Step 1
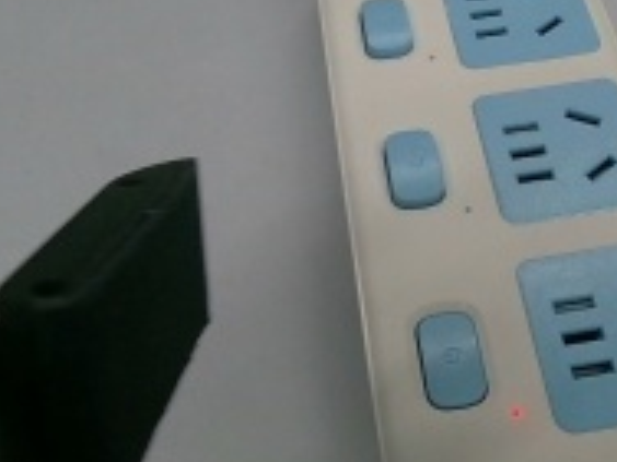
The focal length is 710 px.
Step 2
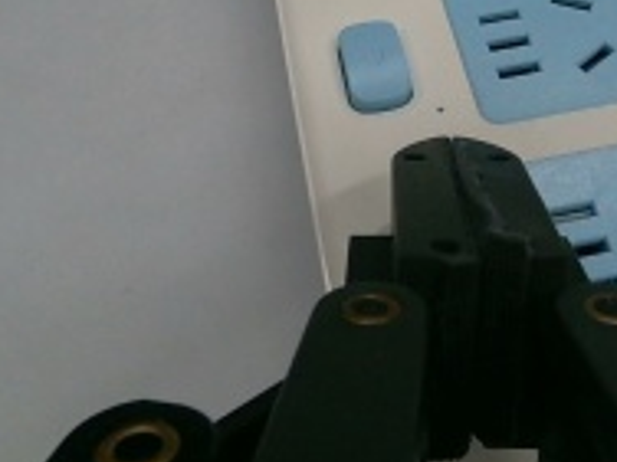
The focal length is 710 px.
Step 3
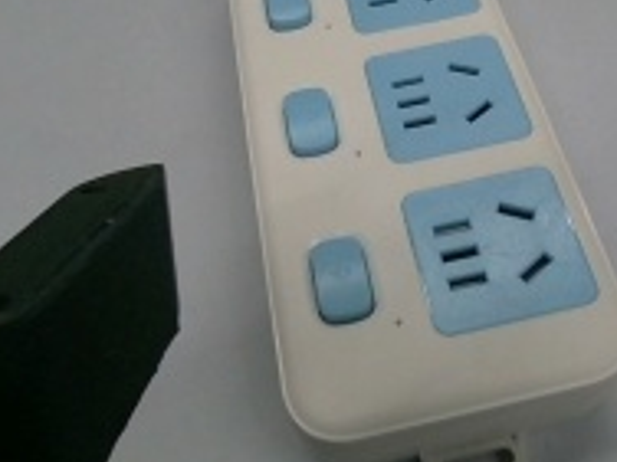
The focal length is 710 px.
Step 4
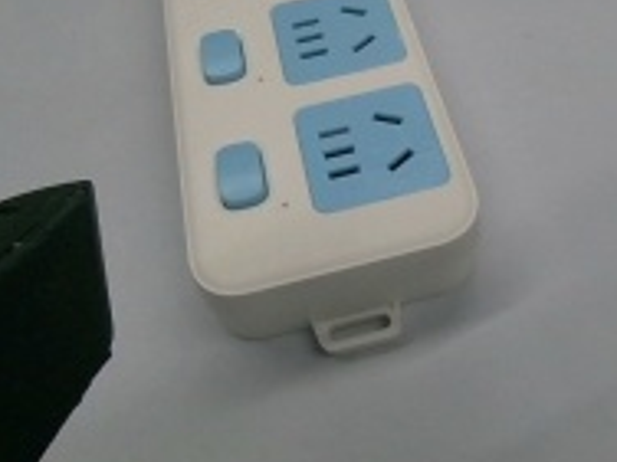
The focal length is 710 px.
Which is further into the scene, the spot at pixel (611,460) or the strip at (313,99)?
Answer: strip at (313,99)
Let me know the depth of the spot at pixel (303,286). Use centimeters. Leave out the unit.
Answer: 16.5
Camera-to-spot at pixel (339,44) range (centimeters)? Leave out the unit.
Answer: 19.7
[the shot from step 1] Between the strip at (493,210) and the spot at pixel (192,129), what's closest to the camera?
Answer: strip at (493,210)
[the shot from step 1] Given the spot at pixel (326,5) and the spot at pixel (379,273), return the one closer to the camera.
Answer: spot at pixel (379,273)
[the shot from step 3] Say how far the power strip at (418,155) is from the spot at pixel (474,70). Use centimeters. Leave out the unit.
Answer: 2.8
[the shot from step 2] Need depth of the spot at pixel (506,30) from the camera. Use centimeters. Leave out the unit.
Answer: 12.5
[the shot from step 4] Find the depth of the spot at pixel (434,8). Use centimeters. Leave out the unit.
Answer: 23.8
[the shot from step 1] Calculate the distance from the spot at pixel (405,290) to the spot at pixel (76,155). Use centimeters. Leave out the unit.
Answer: 11.0
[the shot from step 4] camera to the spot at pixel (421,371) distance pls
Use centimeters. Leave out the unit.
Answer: 17.6
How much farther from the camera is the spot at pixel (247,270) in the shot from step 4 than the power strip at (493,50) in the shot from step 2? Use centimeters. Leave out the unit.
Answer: 4.2
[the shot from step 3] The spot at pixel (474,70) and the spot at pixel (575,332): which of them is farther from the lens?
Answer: spot at pixel (474,70)
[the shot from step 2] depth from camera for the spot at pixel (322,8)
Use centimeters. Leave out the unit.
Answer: 13.4
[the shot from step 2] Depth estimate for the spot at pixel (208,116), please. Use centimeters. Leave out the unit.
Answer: 16.2
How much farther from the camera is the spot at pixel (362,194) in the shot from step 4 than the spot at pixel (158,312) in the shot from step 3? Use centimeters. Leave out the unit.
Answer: 7.0
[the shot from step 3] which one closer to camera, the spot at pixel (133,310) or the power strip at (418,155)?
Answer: spot at pixel (133,310)
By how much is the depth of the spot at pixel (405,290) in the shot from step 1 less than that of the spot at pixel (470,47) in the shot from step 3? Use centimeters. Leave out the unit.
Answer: 3.3
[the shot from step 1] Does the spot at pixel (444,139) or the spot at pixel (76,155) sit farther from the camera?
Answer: spot at pixel (76,155)
